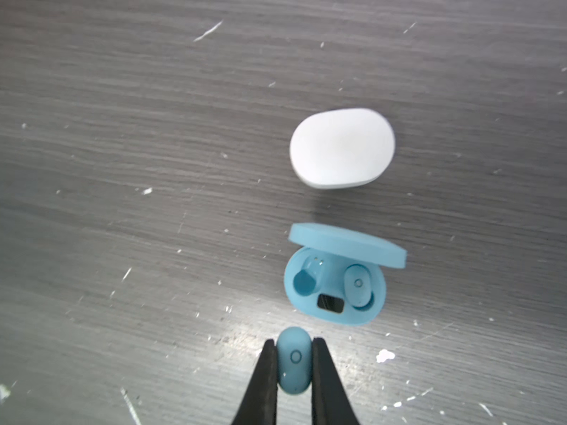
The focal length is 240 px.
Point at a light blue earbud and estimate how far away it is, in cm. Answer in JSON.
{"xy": [294, 343], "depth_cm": 8.9}
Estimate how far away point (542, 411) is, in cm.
14.1
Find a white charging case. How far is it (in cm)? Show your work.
Location: (341, 140)
Edge pixels: (290, 154), (394, 142)
Apparent size = √((394 − 290)² + (154 − 142)²) = 105 px
Physical size ≈ 5.9 cm
Depth = focal length × physical size ÷ apparent size = 240 × 5.9 ÷ 105 = 13.5 cm
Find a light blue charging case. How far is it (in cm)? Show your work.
Location: (334, 281)
Edge pixels: (288, 263), (385, 286)
Apparent size = √((385 − 288)² + (286 − 263)²) = 100 px
Physical size ≈ 5.8 cm
Depth = focal length × physical size ÷ apparent size = 240 × 5.8 ÷ 100 = 13.9 cm
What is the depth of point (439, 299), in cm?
15.0
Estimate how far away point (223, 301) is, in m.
0.163
